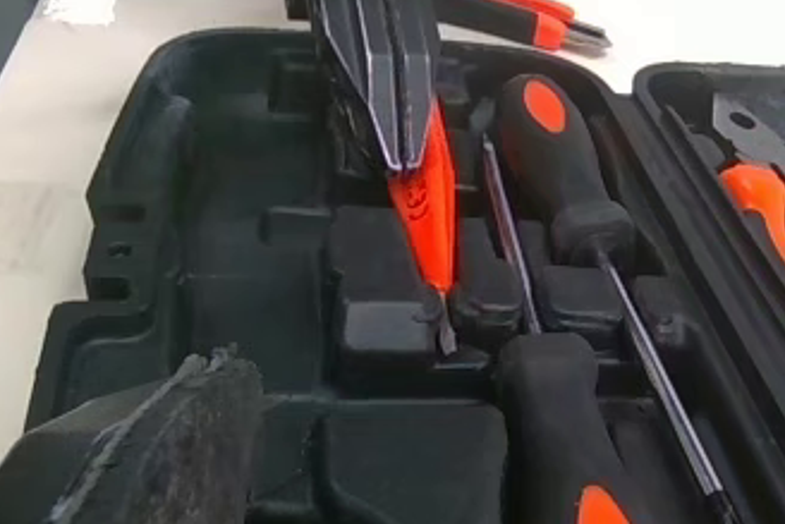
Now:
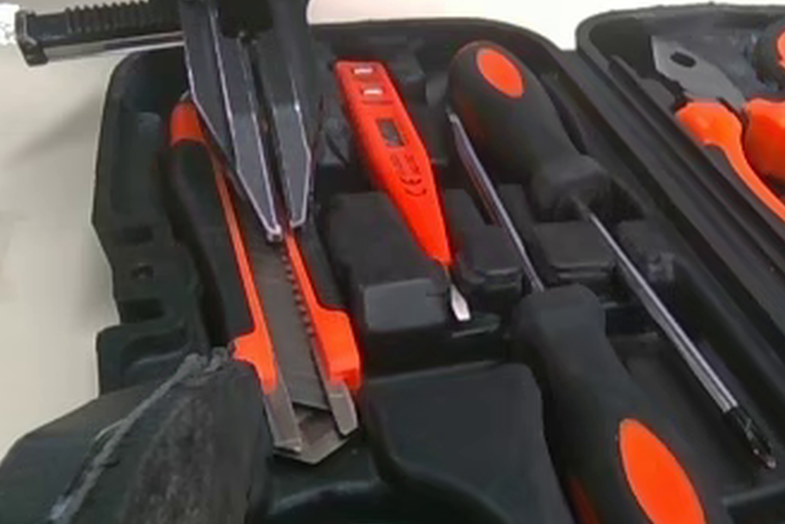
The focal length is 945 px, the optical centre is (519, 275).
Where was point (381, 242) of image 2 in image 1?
[378, 260]
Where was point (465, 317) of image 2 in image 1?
[451, 349]
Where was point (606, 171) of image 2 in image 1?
[634, 221]
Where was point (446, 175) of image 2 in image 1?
[469, 202]
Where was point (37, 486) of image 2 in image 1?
on the gripper
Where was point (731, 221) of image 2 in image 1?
[755, 291]
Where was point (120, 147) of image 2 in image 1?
[140, 126]
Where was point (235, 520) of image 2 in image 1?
on the gripper
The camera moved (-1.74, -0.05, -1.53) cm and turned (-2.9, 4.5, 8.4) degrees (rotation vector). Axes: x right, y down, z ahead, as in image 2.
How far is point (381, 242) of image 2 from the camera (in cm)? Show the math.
In image 1: (378, 260)
Lens distortion: small
Without the rotation = (378, 260) rotated by (2.9, -4.5, -8.4) degrees = (297, 238)
Shift in x = 297 − 381 = -84 px
Pixels from centre = 297 − 519 = -222 px
Depth = (focal length × move right − pixels from centre × move ahead) / shift = (945 × (-1.74) − (-222) × (-1.53)) / (-84) = (-1644.3 − 339.66) / (-84) = -1983.96 / (-84) = 23.6 cm
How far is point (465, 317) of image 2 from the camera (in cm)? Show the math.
In image 1: (451, 349)
Lens distortion: small
Without the rotation = (451, 349) rotated by (2.9, -4.5, -8.4) degrees = (385, 316)
Shift in x = 385 − 465 = -80 px
Pixels from centre = 385 − 519 = -134 px
Depth = (focal length × move right − pixels from centre × move ahead) / shift = (945 × (-1.74) − (-134) × (-1.53)) / (-80) = (-1644.3 − 205.02) / (-80) = -1849.32 / (-80) = 23.1 cm
